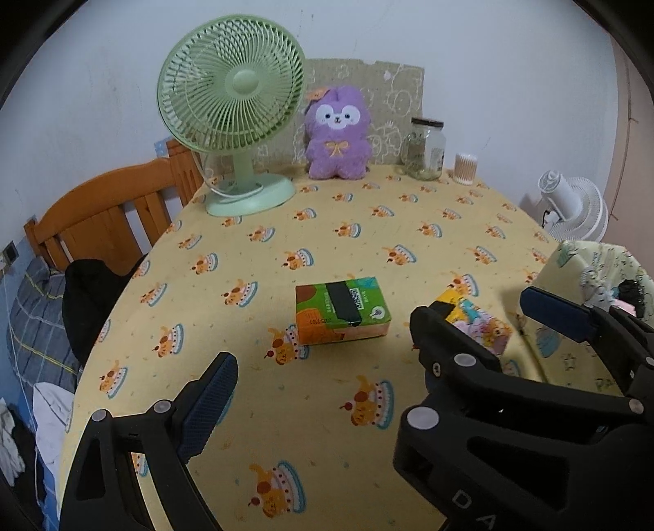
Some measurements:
### Determine whether the surface at 421,162 is positioned at a distance of less than 10 inches from the camera. Answer yes or no.
no

### Camera distance of the surface at 485,141? Don't use digits.
twenty-one inches

### Could you estimate how far the surface at 407,141 is from the camera? Don't use digits.
eighteen inches

### How much more distant from the viewpoint is the surface at 148,192 than the surface at 222,271? Don't use digits.
nine inches

### Which has the larger distance to the camera, the surface at 229,365 or the surface at 169,126?
the surface at 169,126

### What is the Euclidean distance between the surface at 421,162 and the surface at 148,192? Don't use digits.
twenty-seven inches

